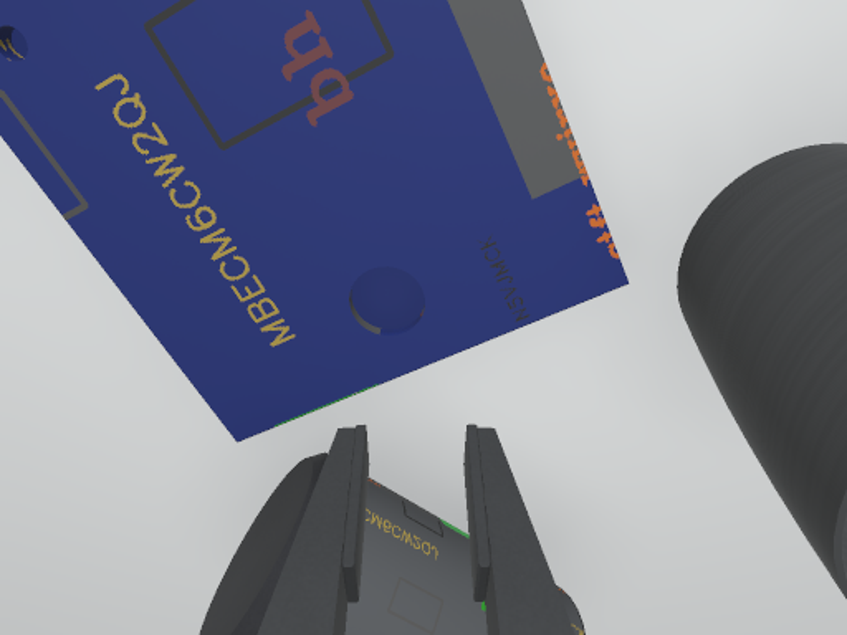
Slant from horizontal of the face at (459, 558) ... 88 degrees
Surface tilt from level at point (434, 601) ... 65 degrees
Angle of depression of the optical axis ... 63 degrees
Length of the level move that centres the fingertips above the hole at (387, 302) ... 1.5 cm
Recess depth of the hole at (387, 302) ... 0.4 cm
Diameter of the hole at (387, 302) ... 2.2 cm
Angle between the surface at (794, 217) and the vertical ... 5 degrees
